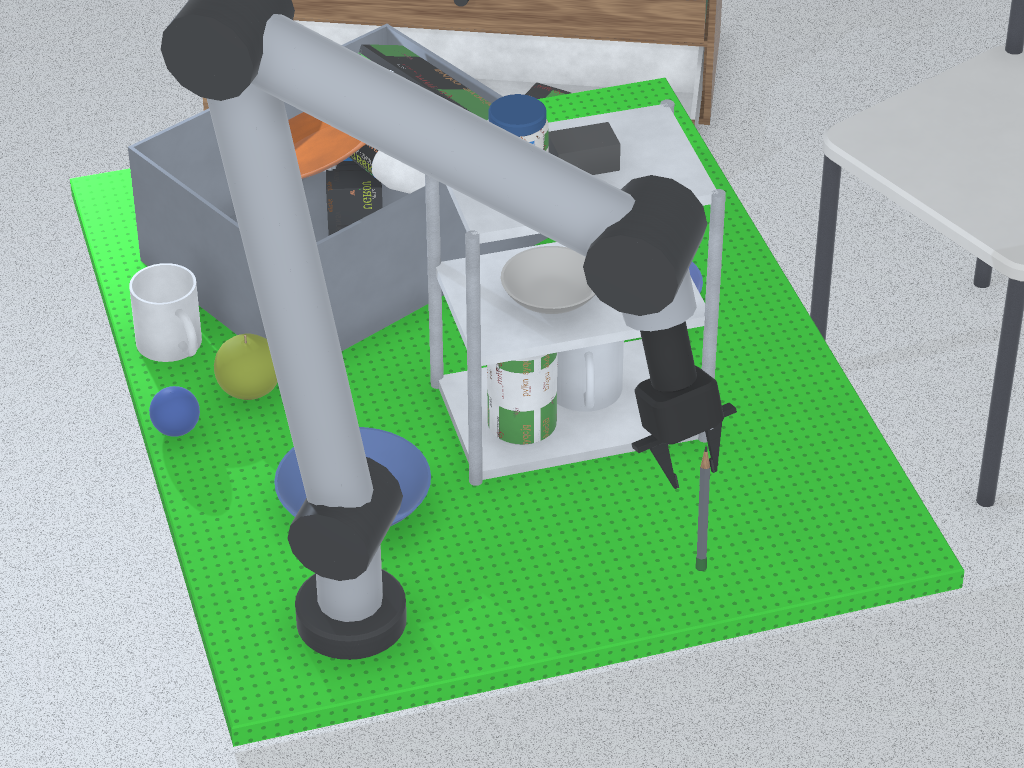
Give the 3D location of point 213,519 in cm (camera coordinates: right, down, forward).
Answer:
(-32.7, 14.8, 299.4)

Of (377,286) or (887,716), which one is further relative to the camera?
(887,716)

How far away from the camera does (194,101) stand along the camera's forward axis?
495.7 cm

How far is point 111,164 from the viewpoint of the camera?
4.808 m

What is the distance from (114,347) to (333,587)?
1709mm

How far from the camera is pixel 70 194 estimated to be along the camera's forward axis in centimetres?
474.0

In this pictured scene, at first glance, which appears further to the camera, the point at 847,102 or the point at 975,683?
the point at 847,102

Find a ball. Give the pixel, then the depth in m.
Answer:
(174,411), 3.061 m

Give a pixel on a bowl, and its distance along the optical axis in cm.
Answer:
(547, 279), 302.3 cm

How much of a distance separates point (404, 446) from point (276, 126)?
0.652 metres

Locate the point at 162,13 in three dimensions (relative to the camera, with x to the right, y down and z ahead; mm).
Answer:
(-662, -702, 5182)

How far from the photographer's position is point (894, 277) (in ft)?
14.951

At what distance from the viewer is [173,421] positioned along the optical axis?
3.063 m

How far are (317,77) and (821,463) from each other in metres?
0.909

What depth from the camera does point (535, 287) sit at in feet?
9.883

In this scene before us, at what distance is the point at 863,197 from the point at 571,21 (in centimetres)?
59.4

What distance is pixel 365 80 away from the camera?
2413mm

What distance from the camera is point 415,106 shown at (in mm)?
2417

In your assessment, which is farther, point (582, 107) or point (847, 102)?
point (847, 102)
